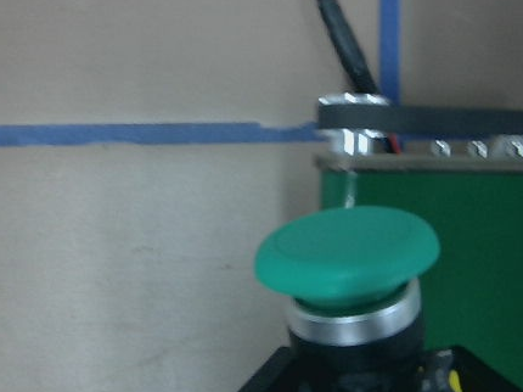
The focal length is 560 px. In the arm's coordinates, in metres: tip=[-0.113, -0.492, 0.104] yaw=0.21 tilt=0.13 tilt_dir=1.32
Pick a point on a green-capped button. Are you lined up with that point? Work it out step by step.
Green-capped button: pixel (338, 258)
Where the gripper would land: (336, 284)
Error right in the image ≈ -0.010 m
Error up in the image ≈ 0.037 m
Image right, in the arm's axes = (cos(yaw), sin(yaw)) = (cos(0.21), sin(0.21)) = (0.978, 0.208)
Image up, in the arm's axes = (-sin(yaw), cos(yaw)) = (-0.208, 0.978)
Move = error right × image right + error up × image up = -0.010 × (0.978, 0.208) + 0.037 × (-0.208, 0.978) = (-0.017, 0.034) m
New position = tip + move = (-0.113, -0.492) + (-0.017, 0.034) = (-0.130, -0.458) m
Distance to move = √((-0.017)² + 0.034²) = 0.038 m
Lined up (within 0.02 m)? 0.038 ≥ 0.02, so no
